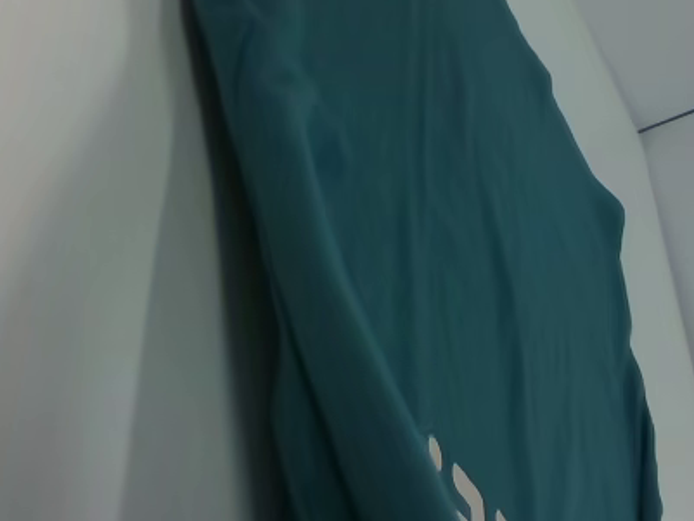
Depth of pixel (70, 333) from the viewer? 231 mm.
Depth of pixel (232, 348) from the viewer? 289 mm.
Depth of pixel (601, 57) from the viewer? 1201 mm.
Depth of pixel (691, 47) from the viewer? 1194 mm.
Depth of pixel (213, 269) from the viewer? 294 mm.
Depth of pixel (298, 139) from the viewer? 326 mm.
